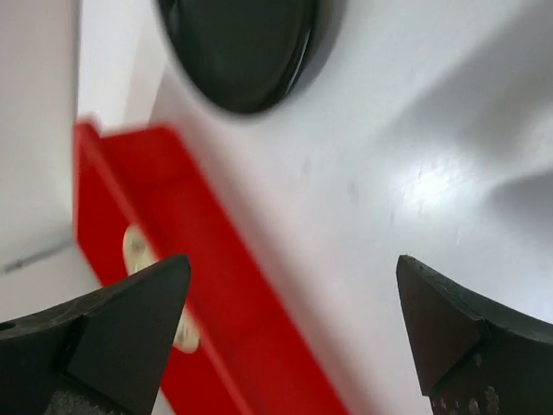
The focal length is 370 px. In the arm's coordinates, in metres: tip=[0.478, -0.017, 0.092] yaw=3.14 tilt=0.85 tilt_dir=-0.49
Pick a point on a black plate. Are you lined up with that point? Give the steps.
Black plate: at (240, 46)
Spot straight below the gripper: (395, 203)
Error right in the picture ≈ -0.115 m
Error up in the picture ≈ 0.071 m
Picture right, in the arm's axes = (cos(yaw), sin(yaw)) = (cos(3.14), sin(3.14)) = (-1.000, 0.002)
Picture up, in the arm's axes = (-sin(yaw), cos(yaw)) = (-0.002, -1.000)
Move = error right * picture right + error up * picture up = -0.115 * (-1.000, 0.002) + 0.071 * (-0.002, -1.000) = (0.115, -0.071) m
Goal = tip + move = (0.478, -0.017) + (0.115, -0.071) = (0.593, -0.088) m
Length of the move = sqrt(0.115^2 + (-0.071)^2) = 0.135 m
Lined up (within 0.02 m)? 0.135 >= 0.02, so no
